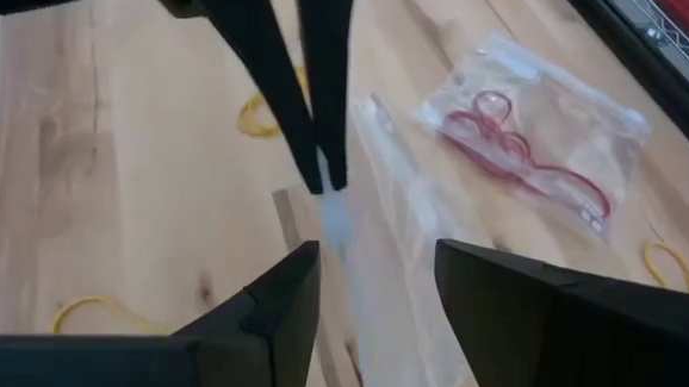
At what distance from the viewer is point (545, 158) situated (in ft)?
0.983

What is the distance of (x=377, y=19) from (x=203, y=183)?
0.219 m

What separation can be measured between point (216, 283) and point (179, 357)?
0.191 metres

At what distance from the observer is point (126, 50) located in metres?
0.287

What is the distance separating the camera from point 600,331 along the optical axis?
5.3 centimetres

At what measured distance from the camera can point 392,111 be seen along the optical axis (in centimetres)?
29.9

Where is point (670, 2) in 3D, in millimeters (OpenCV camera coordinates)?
(884, -518, 1037)

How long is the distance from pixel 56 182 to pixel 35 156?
0.98 inches

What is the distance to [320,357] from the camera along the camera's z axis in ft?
0.686

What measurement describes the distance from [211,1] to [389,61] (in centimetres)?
25.2

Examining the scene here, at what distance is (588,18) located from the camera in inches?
15.54

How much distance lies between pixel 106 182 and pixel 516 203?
0.897 ft

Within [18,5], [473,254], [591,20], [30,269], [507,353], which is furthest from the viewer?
[591,20]

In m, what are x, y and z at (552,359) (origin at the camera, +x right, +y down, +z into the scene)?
(0.030, 0.024, 0.056)

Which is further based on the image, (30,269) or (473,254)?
(30,269)

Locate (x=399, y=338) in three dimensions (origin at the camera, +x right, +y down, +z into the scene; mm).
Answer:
(31, 82, 220)

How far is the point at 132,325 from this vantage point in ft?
0.661

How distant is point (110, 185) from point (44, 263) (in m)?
0.055

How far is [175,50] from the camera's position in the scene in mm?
294

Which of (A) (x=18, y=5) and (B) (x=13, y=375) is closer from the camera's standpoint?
(B) (x=13, y=375)

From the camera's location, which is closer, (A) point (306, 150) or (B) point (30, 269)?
(A) point (306, 150)

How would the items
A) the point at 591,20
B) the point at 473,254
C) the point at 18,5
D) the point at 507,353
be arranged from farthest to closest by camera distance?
the point at 591,20 → the point at 18,5 → the point at 473,254 → the point at 507,353

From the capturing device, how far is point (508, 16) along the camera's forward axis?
14.97 inches
